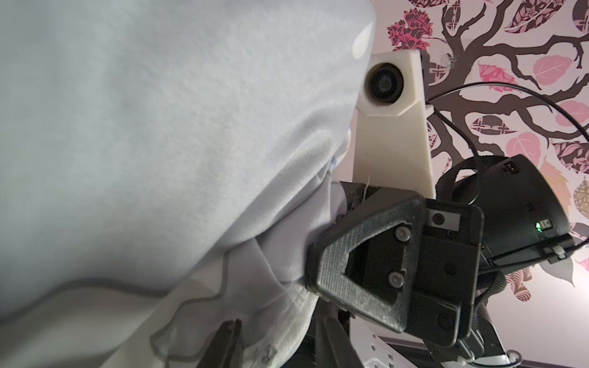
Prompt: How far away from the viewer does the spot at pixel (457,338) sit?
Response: 6.2 inches

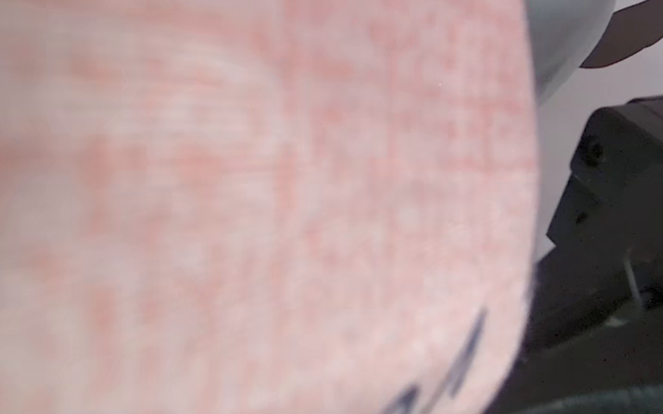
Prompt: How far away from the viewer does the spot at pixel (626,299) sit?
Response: 4.3 inches

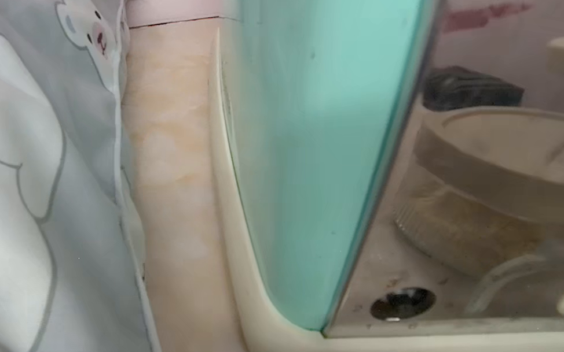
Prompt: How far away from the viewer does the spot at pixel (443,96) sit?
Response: 3.7 inches

